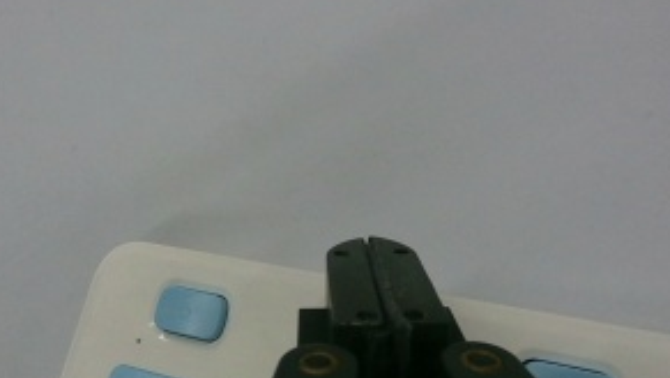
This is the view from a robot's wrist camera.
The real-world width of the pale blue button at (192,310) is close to 0.01 m.
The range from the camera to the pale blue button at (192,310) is 0.12 m.
